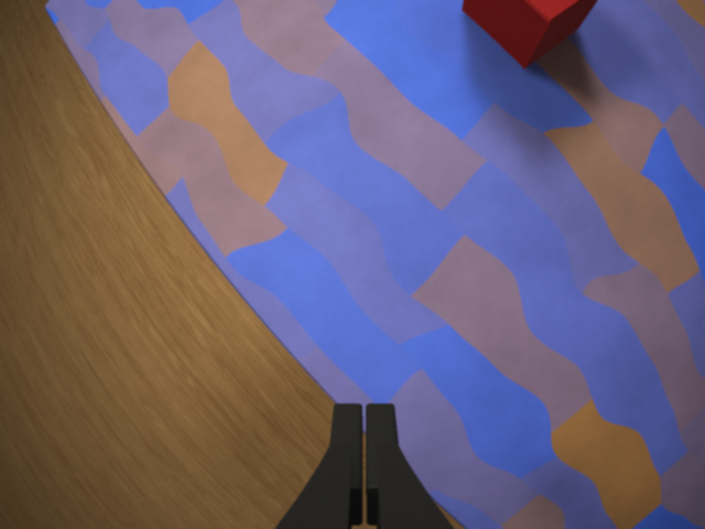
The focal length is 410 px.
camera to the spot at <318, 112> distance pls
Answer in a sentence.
The photo places the spot at <318, 112> at a depth of 0.21 m.

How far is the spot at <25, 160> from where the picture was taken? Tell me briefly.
The scene depth at the spot at <25, 160> is 1.31 m.

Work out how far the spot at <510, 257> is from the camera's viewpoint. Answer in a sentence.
The z-distance from the camera to the spot at <510, 257> is 0.19 m.

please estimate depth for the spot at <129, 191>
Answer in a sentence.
The camera is separated from the spot at <129, 191> by 1.21 m.

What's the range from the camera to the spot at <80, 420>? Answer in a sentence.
In this image, the depth of the spot at <80, 420> is roughly 1.26 m.

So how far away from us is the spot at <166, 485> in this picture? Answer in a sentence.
Seen from the camera, the spot at <166, 485> lies at a depth of 1.20 m.

